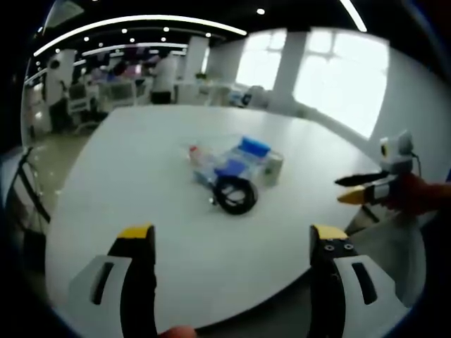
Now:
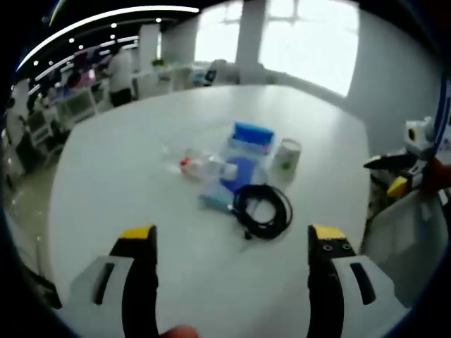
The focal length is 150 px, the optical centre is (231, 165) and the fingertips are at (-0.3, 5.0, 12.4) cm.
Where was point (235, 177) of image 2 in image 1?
[224, 168]
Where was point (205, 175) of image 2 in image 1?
[204, 163]
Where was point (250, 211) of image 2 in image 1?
[226, 192]
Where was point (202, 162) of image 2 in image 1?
[204, 154]
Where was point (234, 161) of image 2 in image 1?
[229, 160]
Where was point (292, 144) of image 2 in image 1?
[277, 155]
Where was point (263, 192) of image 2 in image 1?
[242, 185]
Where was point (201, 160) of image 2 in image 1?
[205, 152]
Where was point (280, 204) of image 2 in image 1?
[252, 194]
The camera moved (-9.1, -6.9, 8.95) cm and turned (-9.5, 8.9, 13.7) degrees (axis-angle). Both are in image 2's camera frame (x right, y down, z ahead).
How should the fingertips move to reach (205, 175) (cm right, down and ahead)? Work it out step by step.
Same point in image 1: (204, 163)
Lens distortion: small
Corrected for the turn = (204, 163) rotated by (9.5, -8.9, -13.7) degrees = (176, 147)
Shift in x = 176 - 205 = -29 px
Pixels from centre = 176 - 231 = -55 px
Depth = (focal length × move right - pixels from centre × move ahead) / shift = (150 × (-9.1) - (-55) × 8.95) / (-29) = (-1365 - (-492.25)) / (-29) = -872.75 / (-29) = 30.1 cm
Right of the camera = (x - centre x) × depth / focal length = (205 - 231) × 30.1 / 150 = -5.2 cm
Down from the camera = (y - centre y) × depth / focal length = (175 - 165) × 30.1 / 150 = 2.0 cm
From the fingertips = (right, down, depth) - fingertips = (-5.2, 2.0, 30.1) - (-0.3, 5.0, 12.4) = (-4.9, -3.0, 17.7) cm
Is that point where the fingertips would close? no
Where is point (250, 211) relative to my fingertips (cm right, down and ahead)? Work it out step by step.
Same point in image 1: (226, 192)
Lens distortion: small
Corrected for the turn = (226, 192) rotated by (9.5, -8.9, -13.7) degrees = (206, 170)
Shift in x = 206 - 250 = -44 px
Pixels from centre = 206 - 231 = -25 px
Depth = (focal length × move right - pixels from centre × move ahead) / shift = (150 × (-9.1) - (-25) × 8.95) / (-44) = (-1365 - (-223.75)) / (-44) = -1141.25 / (-44) = 25.9 cm
Right of the camera ≈ 3.5 cm
Down from the camera ≈ 8.3 cm
From the fingertips = (right, down, depth) - fingertips = (3.5, 8.3, 25.9) - (-0.3, 5.0, 12.4) = (3.8, 3.3, 13.5) cm
Is that point where the fingertips would close? no
